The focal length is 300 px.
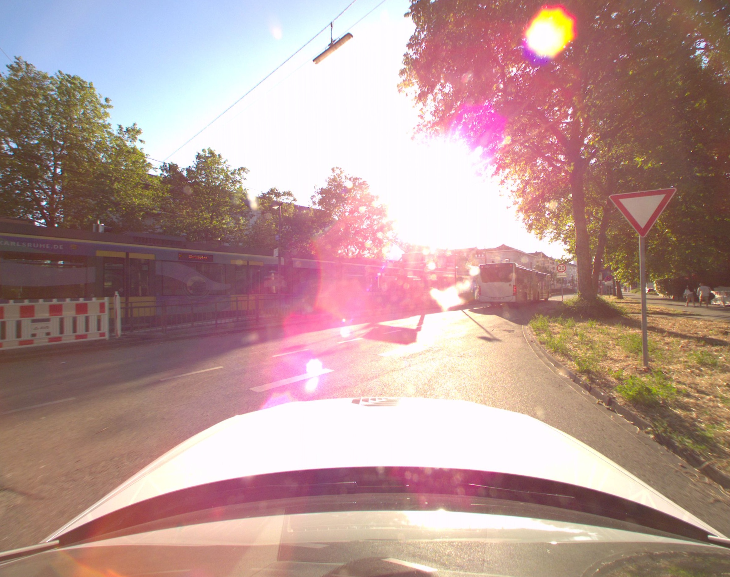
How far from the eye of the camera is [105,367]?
5.87 meters

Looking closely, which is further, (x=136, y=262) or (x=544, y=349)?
(x=136, y=262)

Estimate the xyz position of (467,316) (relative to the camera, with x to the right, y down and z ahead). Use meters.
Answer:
(5.14, 1.34, 15.00)

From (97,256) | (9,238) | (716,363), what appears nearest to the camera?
(716,363)

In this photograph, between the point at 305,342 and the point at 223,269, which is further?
the point at 223,269

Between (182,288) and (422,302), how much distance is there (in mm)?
13260

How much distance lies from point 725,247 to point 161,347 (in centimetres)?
3268

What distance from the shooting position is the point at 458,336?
8.94 meters

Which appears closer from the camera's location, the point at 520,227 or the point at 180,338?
the point at 180,338

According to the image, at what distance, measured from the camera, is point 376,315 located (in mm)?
14938

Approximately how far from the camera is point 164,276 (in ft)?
36.0

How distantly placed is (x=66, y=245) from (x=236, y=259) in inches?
202

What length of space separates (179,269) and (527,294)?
870 inches

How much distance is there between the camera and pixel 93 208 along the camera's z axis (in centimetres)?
2443

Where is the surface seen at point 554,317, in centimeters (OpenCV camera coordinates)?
(778, 116, 1228)

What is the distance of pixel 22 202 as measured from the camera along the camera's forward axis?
21.8 m

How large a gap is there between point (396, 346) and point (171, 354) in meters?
5.11

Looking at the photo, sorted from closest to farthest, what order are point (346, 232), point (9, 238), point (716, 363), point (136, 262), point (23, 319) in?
1. point (716, 363)
2. point (23, 319)
3. point (9, 238)
4. point (136, 262)
5. point (346, 232)

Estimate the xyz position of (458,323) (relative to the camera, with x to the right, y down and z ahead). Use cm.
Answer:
(376, 136, 1209)

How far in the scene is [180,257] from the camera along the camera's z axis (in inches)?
449

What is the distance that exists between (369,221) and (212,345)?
124 ft

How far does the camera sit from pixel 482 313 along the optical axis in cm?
1668

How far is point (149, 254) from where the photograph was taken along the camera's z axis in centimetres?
1065
